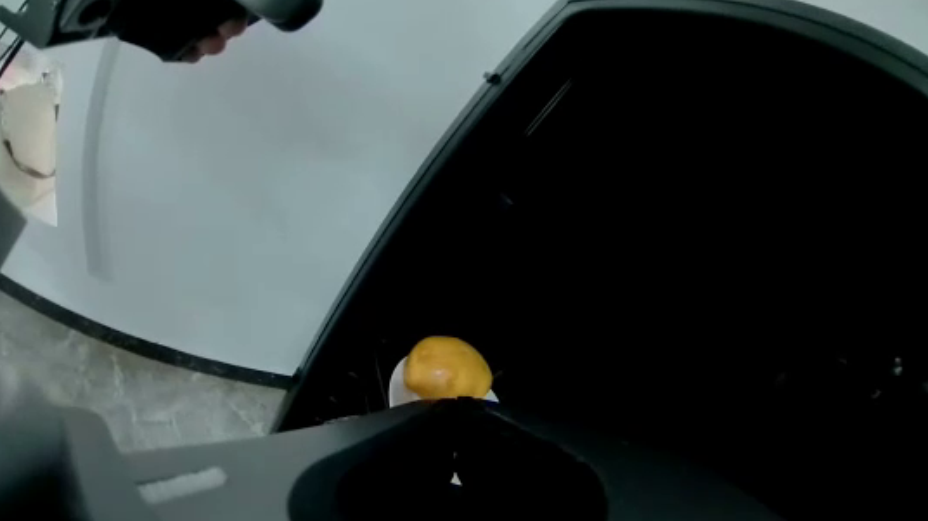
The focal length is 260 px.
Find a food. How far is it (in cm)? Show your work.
Pixel: (442, 366)
Endpoints: (406, 367), (489, 367)
Apparent span = 489 − 406 = 83 px
True span ≈ 8.1 cm
Depth = focal length × true span ÷ apparent span = 260 × 8.1 ÷ 83 = 25.4 cm
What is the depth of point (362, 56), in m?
0.308
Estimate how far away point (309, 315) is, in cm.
57.4
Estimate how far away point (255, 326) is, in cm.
53.8
